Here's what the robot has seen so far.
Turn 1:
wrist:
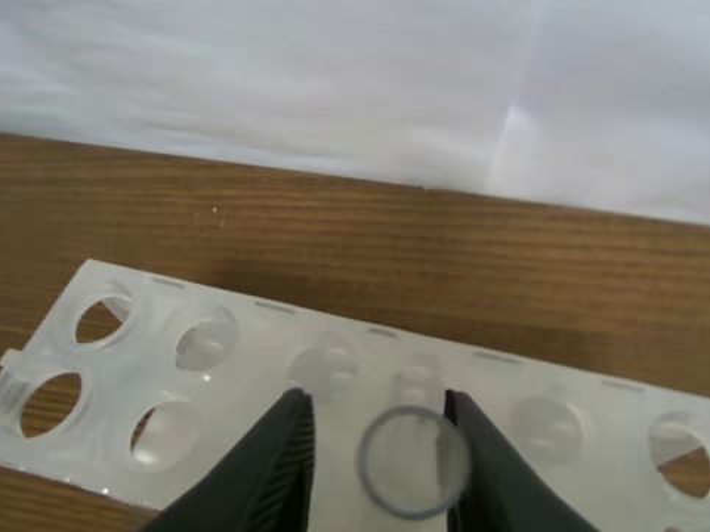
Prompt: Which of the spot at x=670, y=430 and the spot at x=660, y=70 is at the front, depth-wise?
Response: the spot at x=670, y=430

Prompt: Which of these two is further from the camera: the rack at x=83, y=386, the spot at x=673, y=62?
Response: the spot at x=673, y=62

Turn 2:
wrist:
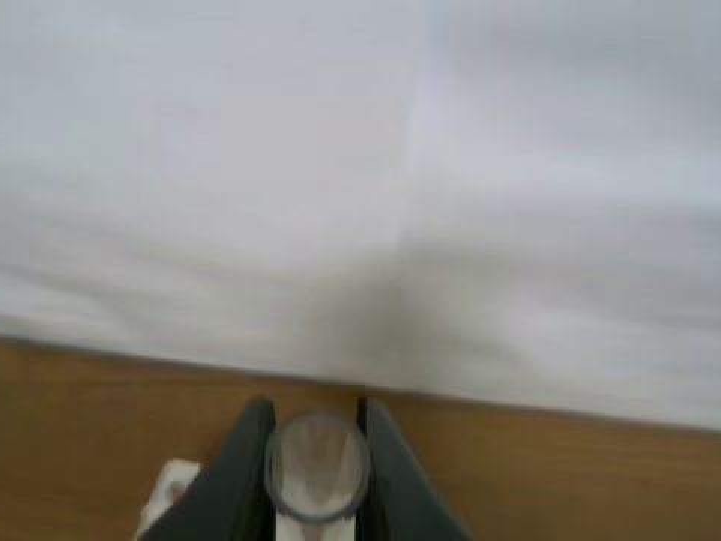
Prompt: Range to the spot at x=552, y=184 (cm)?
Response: approx. 29.0 centimeters

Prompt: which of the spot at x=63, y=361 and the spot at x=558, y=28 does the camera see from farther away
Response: the spot at x=63, y=361

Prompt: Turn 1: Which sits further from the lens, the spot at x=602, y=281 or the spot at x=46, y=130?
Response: the spot at x=46, y=130

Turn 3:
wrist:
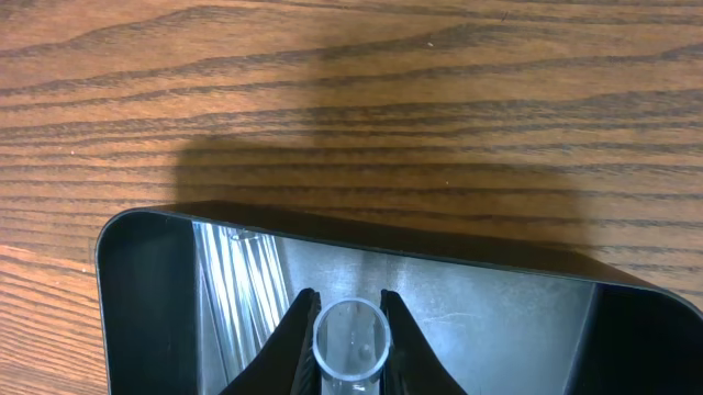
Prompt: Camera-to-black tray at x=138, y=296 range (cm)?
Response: approx. 13.9 centimeters

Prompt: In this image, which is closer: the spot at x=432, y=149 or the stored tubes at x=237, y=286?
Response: the spot at x=432, y=149

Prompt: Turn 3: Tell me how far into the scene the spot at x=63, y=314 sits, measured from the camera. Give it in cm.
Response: approx. 19.1 centimeters

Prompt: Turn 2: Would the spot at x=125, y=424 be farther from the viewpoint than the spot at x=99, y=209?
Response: yes

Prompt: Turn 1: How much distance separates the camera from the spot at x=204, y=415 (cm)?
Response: approx. 11.7 centimeters

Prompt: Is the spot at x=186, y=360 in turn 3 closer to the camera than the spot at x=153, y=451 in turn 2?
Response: yes

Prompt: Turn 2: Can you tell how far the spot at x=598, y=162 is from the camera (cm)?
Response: approx. 27.8 centimeters

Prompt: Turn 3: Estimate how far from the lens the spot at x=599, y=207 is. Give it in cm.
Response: approx. 13.0 centimeters

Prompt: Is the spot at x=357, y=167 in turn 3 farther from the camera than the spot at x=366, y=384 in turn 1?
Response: yes

